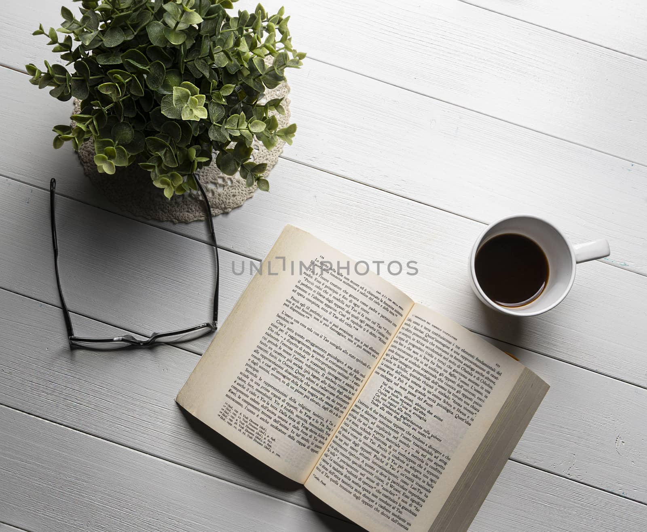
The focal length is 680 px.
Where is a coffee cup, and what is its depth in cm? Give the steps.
Location: (526, 264)
Opposite edges: (470, 275), (609, 249)
Span in the image = sqrt((609 - 470)^2 + (275 - 249)^2) = 141 px
True span ≈ 11.5 cm
Depth = focal length * true span / span in the image = 680 * 11.5 / 141 = 55.5 cm
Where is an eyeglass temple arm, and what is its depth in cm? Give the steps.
Location: (56, 256)
Opposite edges: (51, 178), (67, 335)
Span in the image = sqrt((67 - 51)^2 + (335 - 178)^2) = 158 px
True span ≈ 13.3 cm
Depth = focal length * true span / span in the image = 680 * 13.3 / 158 = 57.2 cm
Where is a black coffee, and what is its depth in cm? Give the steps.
Location: (511, 269)
Opposite edges: (485, 242), (538, 296)
Span in the image = sqrt((538 - 485)^2 + (296 - 242)^2) = 76 px
True span ≈ 6.2 cm
Depth = focal length * true span / span in the image = 680 * 6.2 / 76 = 55.5 cm
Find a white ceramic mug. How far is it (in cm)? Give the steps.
Location: (552, 253)
Opposite edges: (470, 264), (608, 254)
Span in the image = sqrt((608 - 470)^2 + (264 - 254)^2) = 138 px
True span ≈ 11.1 cm
Depth = focal length * true span / span in the image = 680 * 11.1 / 138 = 54.7 cm
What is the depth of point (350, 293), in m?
0.559
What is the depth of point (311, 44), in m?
0.588
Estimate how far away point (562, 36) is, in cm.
59.8
